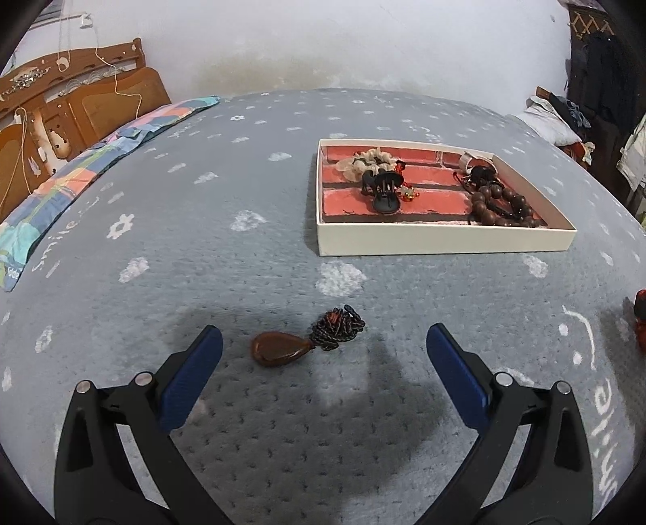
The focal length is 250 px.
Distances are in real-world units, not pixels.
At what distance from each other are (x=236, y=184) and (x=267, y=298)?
21.2 cm

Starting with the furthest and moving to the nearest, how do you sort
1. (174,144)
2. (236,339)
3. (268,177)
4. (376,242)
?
(174,144) > (268,177) > (376,242) > (236,339)

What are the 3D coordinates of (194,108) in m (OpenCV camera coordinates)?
(-0.582, -0.681, 0.877)

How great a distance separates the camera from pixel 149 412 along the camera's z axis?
0.047 meters

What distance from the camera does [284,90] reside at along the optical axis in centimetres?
118.3

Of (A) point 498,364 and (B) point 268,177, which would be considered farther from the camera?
(B) point 268,177

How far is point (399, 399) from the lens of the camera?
0.123 meters

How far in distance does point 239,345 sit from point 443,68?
1.685 meters

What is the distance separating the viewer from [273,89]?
3.932 ft

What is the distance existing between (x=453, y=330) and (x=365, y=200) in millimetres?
180

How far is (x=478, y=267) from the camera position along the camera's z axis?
0.650 feet

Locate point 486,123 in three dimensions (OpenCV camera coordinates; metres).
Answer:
(0.655, -0.536, 0.733)

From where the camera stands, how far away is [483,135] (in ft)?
1.869

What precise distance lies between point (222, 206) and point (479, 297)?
291 millimetres

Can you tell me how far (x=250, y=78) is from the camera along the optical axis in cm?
113.5

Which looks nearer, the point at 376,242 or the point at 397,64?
the point at 376,242

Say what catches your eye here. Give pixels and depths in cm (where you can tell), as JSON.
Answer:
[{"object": "patchwork pillow", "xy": [61, 190]}, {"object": "cream tray", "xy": [444, 243], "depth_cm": 20.3}, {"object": "wooden headboard", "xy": [61, 117]}, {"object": "dark bead cord", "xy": [336, 328]}, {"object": "brown bead bracelet", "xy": [501, 206]}]

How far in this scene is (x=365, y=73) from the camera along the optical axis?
1.129 m
